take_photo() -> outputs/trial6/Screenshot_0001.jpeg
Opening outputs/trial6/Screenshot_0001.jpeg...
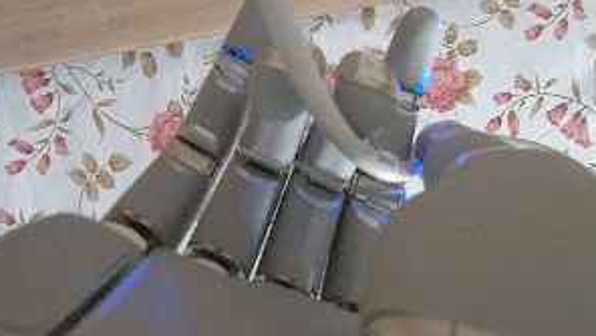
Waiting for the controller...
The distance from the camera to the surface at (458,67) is 50.0 cm.
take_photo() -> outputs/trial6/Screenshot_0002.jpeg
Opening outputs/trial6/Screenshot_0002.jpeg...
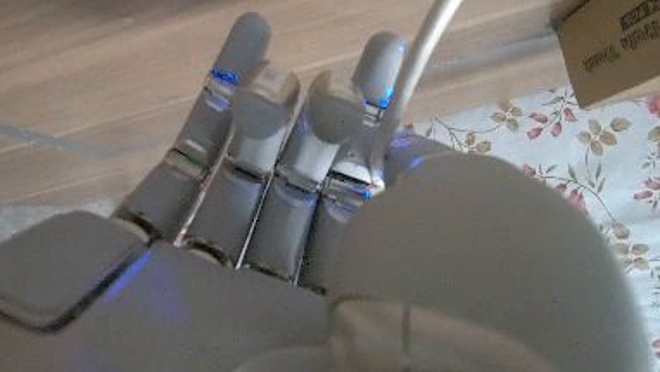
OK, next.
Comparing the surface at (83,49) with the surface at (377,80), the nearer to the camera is the surface at (377,80).
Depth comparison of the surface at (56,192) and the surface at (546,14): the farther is the surface at (56,192).
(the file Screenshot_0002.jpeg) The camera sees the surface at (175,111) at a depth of 30.1 cm.
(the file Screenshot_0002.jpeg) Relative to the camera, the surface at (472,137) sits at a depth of 63.6 cm.
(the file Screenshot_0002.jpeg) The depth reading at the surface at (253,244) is 10.2 cm.
